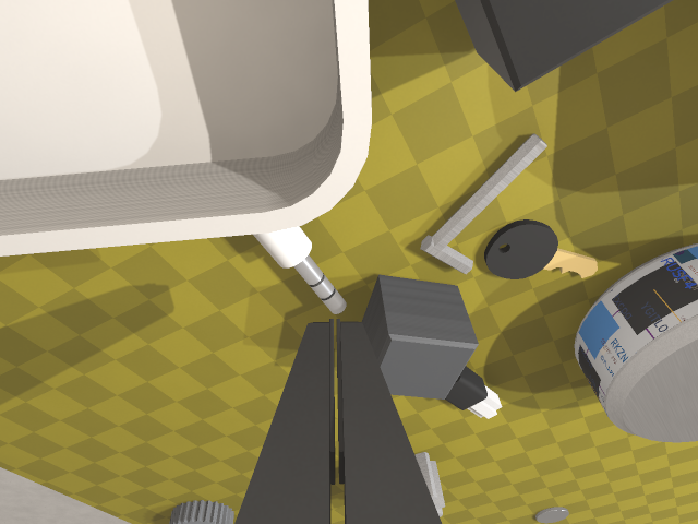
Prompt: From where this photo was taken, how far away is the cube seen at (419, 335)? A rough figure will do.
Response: 14 cm

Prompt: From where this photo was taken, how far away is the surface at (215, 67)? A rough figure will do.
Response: 11 cm

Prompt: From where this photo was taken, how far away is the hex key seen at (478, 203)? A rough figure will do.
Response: 14 cm

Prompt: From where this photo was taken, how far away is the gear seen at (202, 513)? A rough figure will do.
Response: 27 cm

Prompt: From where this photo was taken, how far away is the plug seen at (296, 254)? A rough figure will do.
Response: 14 cm

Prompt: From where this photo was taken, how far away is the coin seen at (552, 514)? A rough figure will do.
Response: 31 cm

